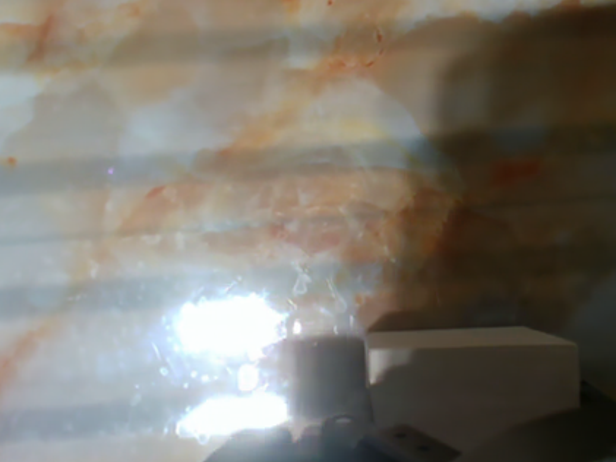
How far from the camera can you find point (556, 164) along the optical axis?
0.250 metres

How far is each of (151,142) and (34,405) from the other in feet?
0.345

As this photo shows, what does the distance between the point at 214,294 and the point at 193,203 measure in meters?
0.035

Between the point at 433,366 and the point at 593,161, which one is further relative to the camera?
the point at 593,161

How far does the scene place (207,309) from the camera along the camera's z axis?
249 mm

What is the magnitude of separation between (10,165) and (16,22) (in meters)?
0.053

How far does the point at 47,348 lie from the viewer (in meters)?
0.249

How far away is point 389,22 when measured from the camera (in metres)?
0.253

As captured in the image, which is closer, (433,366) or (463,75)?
(433,366)

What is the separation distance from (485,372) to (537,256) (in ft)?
0.332

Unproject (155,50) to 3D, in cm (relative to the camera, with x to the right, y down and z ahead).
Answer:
(-5.6, -6.7, 25.4)

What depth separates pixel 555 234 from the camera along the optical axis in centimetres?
24.8

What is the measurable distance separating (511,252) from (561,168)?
1.48 inches

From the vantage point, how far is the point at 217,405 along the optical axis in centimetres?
24.7

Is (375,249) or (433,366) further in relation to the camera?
(375,249)

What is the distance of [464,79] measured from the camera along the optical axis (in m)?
0.251

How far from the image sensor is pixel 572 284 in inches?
9.73

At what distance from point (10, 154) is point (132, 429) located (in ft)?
0.362

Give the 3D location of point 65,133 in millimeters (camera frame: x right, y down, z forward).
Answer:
(-89, -36, 253)

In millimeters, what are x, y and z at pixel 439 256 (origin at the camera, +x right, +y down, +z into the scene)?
(50, 10, 249)

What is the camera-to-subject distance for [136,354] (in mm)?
249
